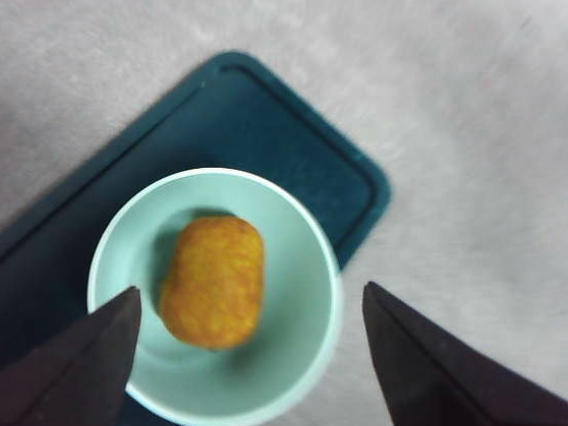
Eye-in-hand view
the brown oval fruit grip opening	5 cm
the bowl depth estimate	23 cm
which farther the black rectangular plate or the brown oval fruit	the black rectangular plate
